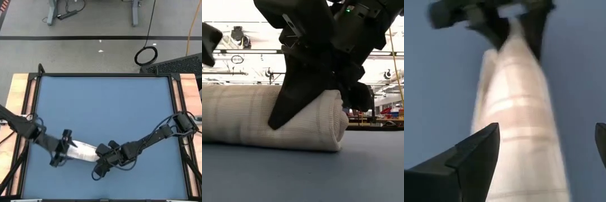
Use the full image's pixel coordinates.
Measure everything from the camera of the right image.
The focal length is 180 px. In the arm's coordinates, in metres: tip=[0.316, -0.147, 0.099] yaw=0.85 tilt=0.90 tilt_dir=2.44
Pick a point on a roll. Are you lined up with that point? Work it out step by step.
Roll: pixel (519, 129)
Going straight down, the gripper lands at: (544, 160)
Gap right in the picture ≈ -0.023 m
Gap up in the picture ≈ 0.026 m
Picture right, in the arm's axes = (cos(yaw), sin(yaw)) = (cos(0.85), sin(0.85)) = (0.660, 0.751)
Picture up, in the arm's axes = (-sin(yaw), cos(yaw)) = (-0.751, 0.660)
Move = gap right × picture right + gap up × picture up = -0.023 × (0.660, 0.751) + 0.026 × (-0.751, 0.660) = (-0.035, 0.000) m
Goal = tip + move = (0.316, -0.147) + (-0.035, 0.000) = (0.281, -0.147) m
Distance to move = √((-0.035)² + 0.000²) = 0.035 m
Lined up (within 0.02 m)? 0.035 ≥ 0.02, so no
